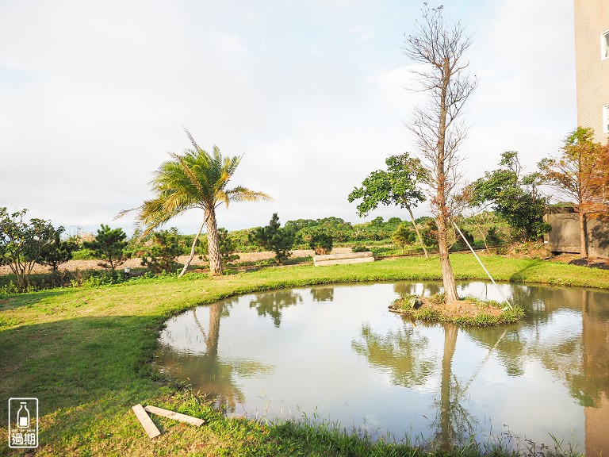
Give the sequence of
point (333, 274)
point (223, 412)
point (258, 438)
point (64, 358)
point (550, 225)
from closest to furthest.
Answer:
point (258, 438)
point (223, 412)
point (64, 358)
point (333, 274)
point (550, 225)

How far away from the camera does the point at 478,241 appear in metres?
27.0

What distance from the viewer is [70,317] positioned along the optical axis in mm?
10523

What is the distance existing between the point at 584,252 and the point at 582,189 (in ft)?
9.75

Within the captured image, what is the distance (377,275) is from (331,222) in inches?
992

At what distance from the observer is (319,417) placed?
16.4ft

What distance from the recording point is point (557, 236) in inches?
775

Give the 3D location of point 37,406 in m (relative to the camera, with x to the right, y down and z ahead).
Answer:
(-3.57, 2.38, 5.05)

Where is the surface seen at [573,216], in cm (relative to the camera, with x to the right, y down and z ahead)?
(1334, -61, 1869)

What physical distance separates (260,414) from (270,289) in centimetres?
999

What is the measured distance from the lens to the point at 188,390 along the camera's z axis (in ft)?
19.2

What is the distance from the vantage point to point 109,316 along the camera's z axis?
34.8 ft

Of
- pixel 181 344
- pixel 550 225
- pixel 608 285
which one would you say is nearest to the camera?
pixel 181 344

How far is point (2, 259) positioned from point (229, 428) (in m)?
15.8

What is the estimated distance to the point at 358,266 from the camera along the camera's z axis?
63.2ft

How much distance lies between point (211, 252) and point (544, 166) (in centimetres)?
1666

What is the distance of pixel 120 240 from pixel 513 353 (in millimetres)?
17246

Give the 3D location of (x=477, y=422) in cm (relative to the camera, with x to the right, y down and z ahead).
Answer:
(220, 246, 479)

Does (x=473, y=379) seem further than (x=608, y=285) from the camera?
No

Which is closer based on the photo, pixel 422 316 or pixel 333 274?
pixel 422 316

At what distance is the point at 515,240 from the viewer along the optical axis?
72.2ft

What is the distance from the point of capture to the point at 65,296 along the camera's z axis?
13.9 m

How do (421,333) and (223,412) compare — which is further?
(421,333)
